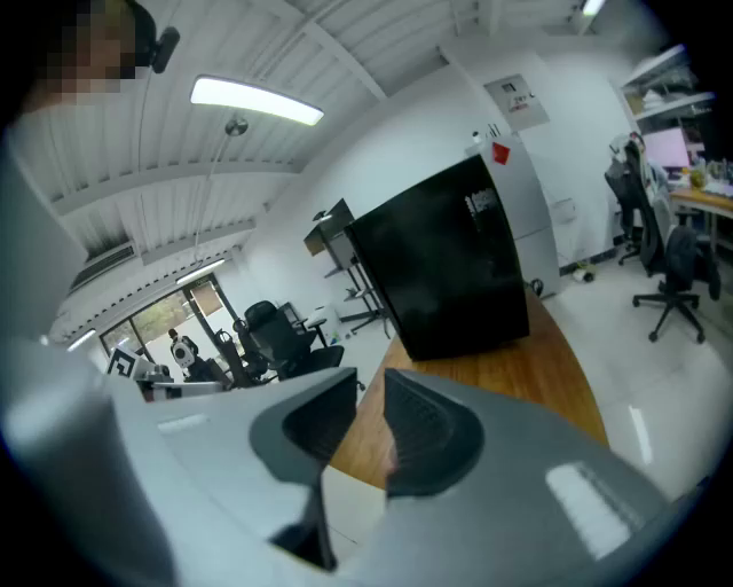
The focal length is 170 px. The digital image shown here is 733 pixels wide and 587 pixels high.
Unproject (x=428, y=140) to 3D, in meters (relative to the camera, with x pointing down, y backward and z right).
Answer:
(-1.605, -1.485, 0.656)

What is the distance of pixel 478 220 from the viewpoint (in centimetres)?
31.3

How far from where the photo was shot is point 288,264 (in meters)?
3.366

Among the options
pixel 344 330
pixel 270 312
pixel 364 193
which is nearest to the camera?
pixel 270 312

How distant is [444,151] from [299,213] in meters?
2.378

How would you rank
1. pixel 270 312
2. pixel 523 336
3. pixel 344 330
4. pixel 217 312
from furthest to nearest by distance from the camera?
pixel 217 312 > pixel 344 330 > pixel 270 312 > pixel 523 336

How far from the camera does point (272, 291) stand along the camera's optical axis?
411.4 cm

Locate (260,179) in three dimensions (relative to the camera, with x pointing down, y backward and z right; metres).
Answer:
(-1.750, -2.249, -1.750)

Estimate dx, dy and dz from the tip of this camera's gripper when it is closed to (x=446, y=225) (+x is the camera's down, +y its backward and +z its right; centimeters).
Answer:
(-18.9, -23.9, 17.6)

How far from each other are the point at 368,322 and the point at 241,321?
6.213ft

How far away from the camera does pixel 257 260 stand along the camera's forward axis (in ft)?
12.938

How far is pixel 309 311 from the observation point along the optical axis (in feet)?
11.931

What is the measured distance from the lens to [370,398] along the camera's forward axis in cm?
48.5

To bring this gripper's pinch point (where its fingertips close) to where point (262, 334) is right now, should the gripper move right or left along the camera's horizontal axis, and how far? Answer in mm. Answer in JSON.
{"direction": "left", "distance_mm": 972}

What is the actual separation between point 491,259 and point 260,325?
174.4 centimetres

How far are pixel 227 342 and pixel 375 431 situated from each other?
1.628 m

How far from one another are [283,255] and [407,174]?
9.127 feet

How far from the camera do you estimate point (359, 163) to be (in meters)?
1.949

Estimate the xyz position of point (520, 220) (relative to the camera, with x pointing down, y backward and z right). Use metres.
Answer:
(-0.547, -1.086, 1.242)

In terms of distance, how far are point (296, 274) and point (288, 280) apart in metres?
0.372

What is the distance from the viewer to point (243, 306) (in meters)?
4.163

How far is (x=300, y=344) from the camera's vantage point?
1.659 metres

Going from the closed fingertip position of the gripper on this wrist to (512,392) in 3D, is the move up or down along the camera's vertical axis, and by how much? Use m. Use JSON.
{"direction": "down", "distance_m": 0.181}

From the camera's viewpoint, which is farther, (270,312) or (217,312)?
(217,312)

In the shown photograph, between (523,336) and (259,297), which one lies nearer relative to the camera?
(523,336)

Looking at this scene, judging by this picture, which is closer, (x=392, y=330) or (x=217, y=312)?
(x=392, y=330)

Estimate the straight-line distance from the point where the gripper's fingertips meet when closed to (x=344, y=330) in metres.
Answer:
2.963
